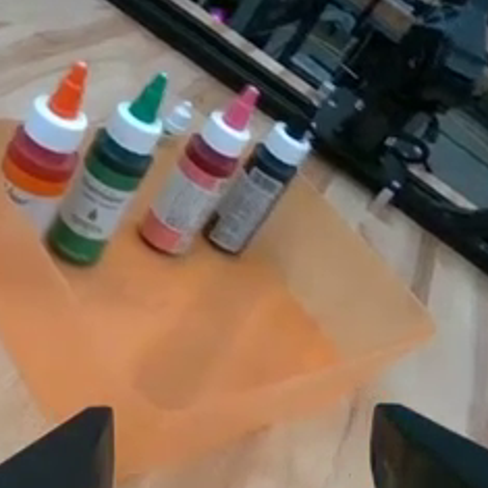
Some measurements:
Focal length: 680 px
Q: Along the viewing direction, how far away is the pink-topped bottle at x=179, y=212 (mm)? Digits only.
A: 429
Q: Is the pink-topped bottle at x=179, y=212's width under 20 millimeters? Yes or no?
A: No.
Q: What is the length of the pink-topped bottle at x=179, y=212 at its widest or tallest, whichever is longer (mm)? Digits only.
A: 118
